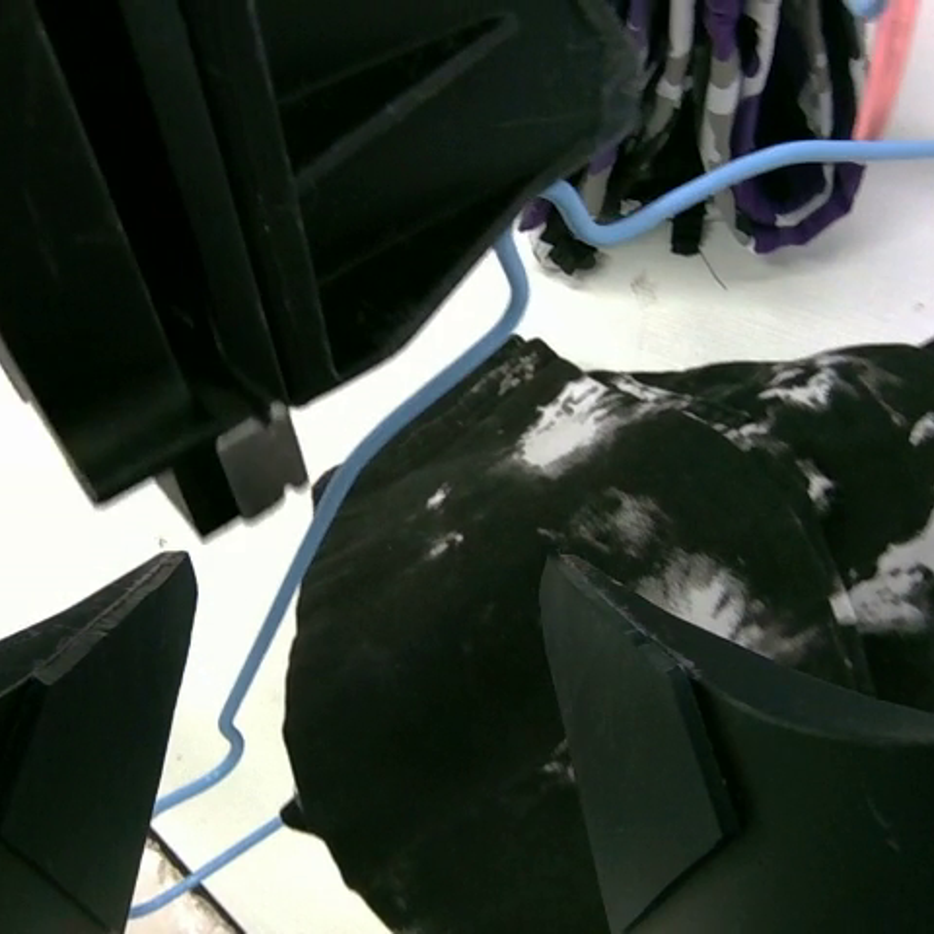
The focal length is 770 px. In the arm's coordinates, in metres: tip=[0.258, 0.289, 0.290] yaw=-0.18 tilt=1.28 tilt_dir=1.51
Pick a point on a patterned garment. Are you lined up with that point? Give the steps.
Patterned garment: pixel (744, 76)
Where the gripper would land, going straight down: (363, 571)
Error right in the image ≈ 0.117 m
Error up in the image ≈ 0.245 m
Image right, in the arm's axes = (cos(yaw), sin(yaw)) = (cos(-0.18), sin(-0.18)) = (0.984, -0.179)
Image up, in the arm's axes = (-sin(yaw), cos(yaw)) = (0.179, 0.984)
Move = error right * image right + error up * image up = 0.117 * (0.984, -0.179) + 0.245 * (0.179, 0.984) = (0.159, 0.220) m
New position = tip + move = (0.258, 0.289) + (0.159, 0.220) = (0.417, 0.509) m
Length of the move = sqrt(0.159^2 + 0.220^2) = 0.271 m
Lined up (within 0.02 m)? 0.271 >= 0.02, so no
